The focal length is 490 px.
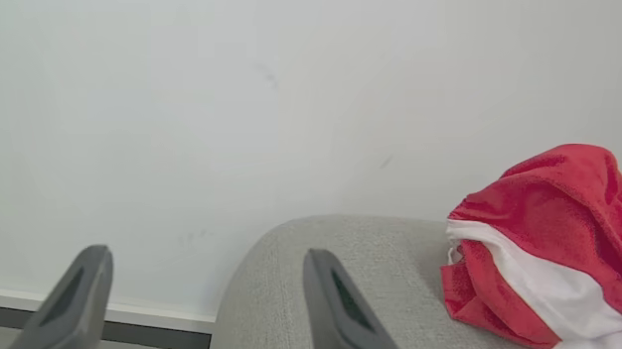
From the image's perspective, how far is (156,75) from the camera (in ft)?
1.702

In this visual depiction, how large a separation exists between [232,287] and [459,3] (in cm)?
36.7

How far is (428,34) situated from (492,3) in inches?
2.62

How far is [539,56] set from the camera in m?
0.575

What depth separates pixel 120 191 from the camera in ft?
1.873

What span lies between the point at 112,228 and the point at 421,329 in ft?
1.373

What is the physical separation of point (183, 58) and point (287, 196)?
0.684 ft

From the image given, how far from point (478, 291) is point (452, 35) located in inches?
12.57

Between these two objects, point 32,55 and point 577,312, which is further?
point 32,55

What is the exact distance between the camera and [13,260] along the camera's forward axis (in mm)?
591

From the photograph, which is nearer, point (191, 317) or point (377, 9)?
point (377, 9)

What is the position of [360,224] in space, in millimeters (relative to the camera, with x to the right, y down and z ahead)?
(42, 46, 459)

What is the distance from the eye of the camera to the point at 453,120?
0.594m

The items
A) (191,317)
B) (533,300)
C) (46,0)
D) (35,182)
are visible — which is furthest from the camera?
(191,317)

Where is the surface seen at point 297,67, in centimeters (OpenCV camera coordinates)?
(-1.6, -11.5, 54.0)

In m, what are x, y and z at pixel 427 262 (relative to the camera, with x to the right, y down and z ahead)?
(0.087, 0.068, 0.399)

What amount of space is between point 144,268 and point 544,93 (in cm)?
51.9

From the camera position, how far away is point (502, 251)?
317mm

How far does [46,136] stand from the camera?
52.7 cm

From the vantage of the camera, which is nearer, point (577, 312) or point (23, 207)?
point (577, 312)

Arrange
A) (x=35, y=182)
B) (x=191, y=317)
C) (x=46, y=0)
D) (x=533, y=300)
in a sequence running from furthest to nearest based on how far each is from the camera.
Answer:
(x=191, y=317) > (x=35, y=182) > (x=46, y=0) > (x=533, y=300)

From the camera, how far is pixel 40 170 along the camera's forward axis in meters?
0.544

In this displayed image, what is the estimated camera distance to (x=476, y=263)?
0.327 m
